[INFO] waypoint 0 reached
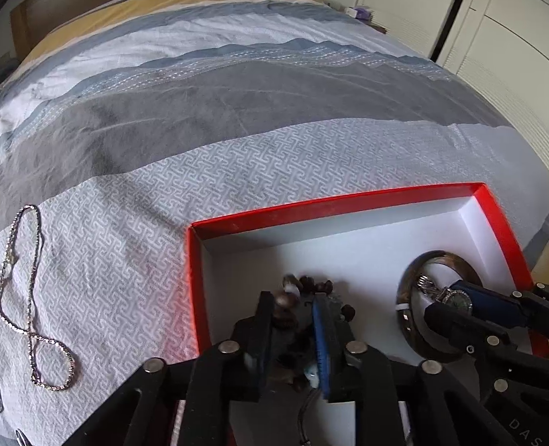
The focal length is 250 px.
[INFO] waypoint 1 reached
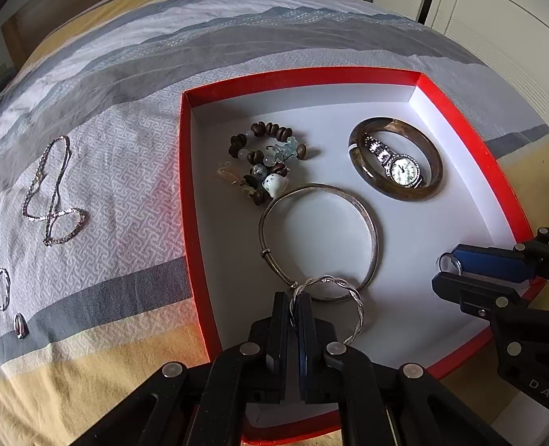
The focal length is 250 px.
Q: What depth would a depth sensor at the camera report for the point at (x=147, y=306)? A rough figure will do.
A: ~11 cm.
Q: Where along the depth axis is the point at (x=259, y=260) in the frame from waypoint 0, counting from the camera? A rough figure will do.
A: ~13 cm.
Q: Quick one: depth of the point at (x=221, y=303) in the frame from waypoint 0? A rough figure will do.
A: ~12 cm.
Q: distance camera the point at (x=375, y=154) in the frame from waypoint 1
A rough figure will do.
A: ~16 cm.
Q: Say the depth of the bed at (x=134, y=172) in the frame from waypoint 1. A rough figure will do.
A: ~16 cm.
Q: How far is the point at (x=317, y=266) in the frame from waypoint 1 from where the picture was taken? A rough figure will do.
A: ~13 cm.
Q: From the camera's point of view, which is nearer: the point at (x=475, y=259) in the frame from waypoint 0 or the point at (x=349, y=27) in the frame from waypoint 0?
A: The point at (x=475, y=259) in the frame from waypoint 0.
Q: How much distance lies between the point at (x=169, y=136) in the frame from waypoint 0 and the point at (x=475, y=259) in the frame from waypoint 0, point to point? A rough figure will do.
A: ~26 cm.
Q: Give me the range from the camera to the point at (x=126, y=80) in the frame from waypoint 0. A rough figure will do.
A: ~24 cm.
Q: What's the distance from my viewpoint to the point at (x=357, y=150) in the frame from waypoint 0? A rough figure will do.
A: ~18 cm.
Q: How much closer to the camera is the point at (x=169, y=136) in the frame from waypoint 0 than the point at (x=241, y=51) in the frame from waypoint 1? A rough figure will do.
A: 6 cm.
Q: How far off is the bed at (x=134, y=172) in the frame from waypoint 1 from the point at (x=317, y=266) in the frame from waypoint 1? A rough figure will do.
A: ~14 cm.
